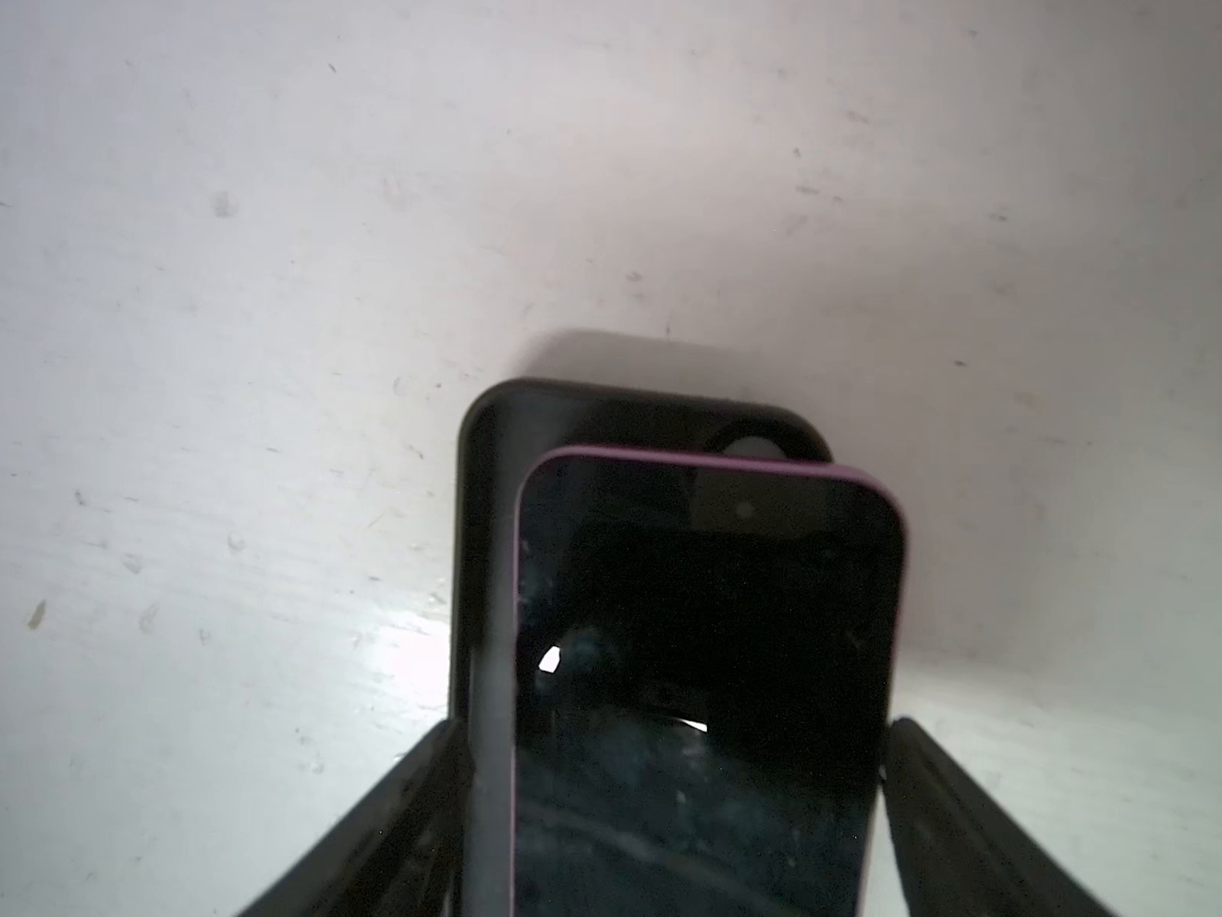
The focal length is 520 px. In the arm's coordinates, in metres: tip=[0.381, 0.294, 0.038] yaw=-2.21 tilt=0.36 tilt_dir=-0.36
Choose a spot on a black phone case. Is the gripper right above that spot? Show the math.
Black phone case: at (489, 516)
Going straight down, the gripper lands at: (671, 744)
Gap right in the picture ≈ -0.039 m
Gap up in the picture ≈ 0.036 m
Picture right, in the arm's axes = (cos(yaw), sin(yaw)) = (cos(-2.21), sin(-2.21)) = (-0.597, -0.803)
Picture up, in the arm's axes = (-sin(yaw), cos(yaw)) = (0.803, -0.597)
Move = gap right · picture right + gap up · picture up = -0.039 · (-0.597, -0.803) + 0.036 · (0.803, -0.597) = (0.052, 0.010) m
Target = tip + move = (0.381, 0.294) + (0.052, 0.010) = (0.433, 0.304) m
Length of the move = √(0.052² + 0.010²) = 0.053 m
Lined up (within 0.02 m)? 0.053 ≥ 0.02, so no
